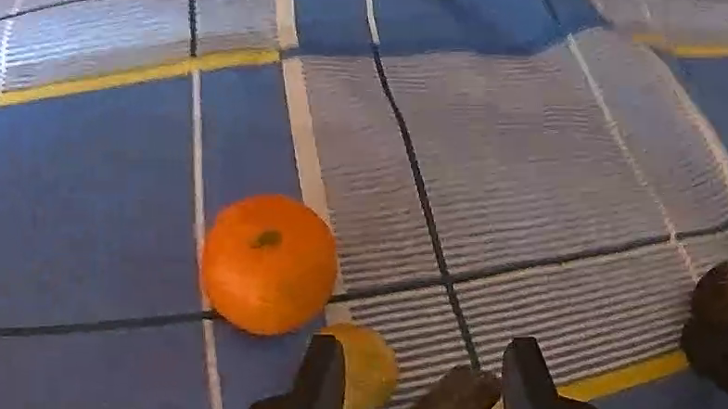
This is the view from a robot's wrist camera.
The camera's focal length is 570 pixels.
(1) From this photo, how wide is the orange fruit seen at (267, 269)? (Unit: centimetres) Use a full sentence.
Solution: In reality, the orange fruit seen at (267, 269) is 3.7 cm wide.
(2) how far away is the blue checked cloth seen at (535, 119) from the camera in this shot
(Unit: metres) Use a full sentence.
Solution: Seen from the camera, the blue checked cloth seen at (535, 119) lies at a depth of 0.233 m.
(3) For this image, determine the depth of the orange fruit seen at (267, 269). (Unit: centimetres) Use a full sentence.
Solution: The orange fruit seen at (267, 269) sits 14.4 cm from the camera.
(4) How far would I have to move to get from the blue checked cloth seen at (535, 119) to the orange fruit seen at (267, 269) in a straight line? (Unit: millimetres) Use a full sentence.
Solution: The vector from the blue checked cloth seen at (535, 119) to the orange fruit seen at (267, 269) has a length of 135 mm.
